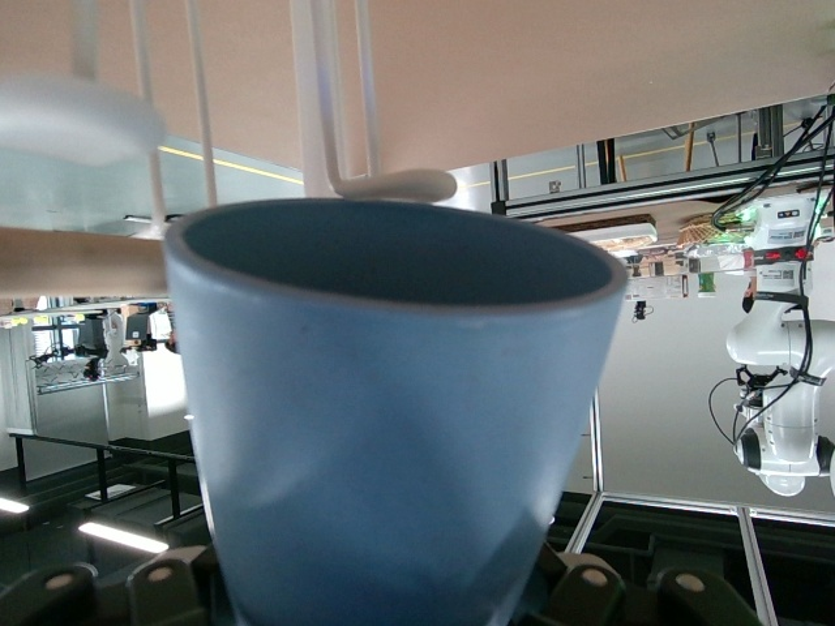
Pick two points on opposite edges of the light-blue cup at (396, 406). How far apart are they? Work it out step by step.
Real size: about 6.7 cm
Endpoints: (188, 406), (589, 406)
Size in pixels = 589 - 188 = 401 px
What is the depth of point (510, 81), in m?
0.44
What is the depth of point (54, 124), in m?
0.10
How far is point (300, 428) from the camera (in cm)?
7.4
